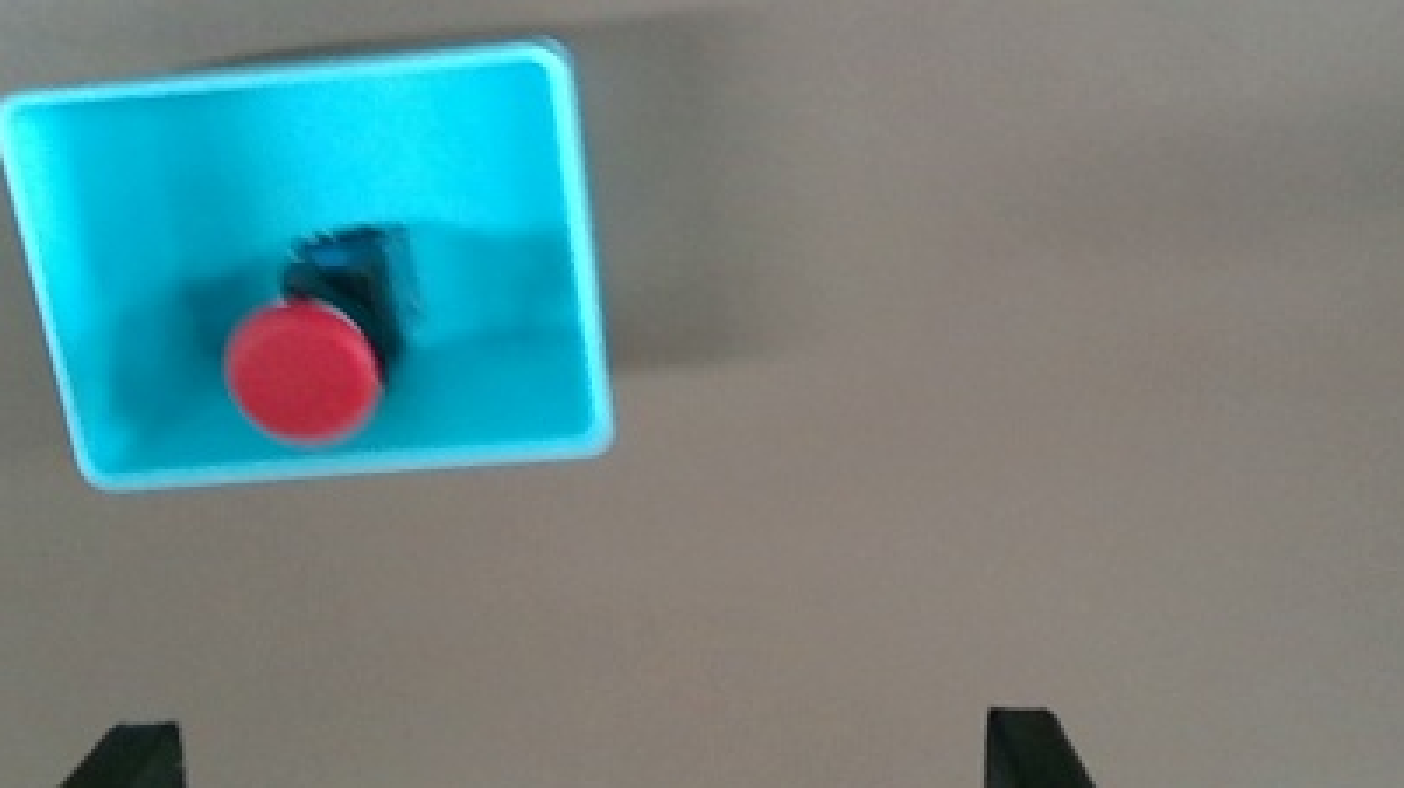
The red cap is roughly 3.8 centimeters across.
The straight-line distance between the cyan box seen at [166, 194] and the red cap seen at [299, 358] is 10.0 centimeters.
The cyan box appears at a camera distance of 41.1 centimeters.
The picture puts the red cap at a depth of 34.4 centimeters.
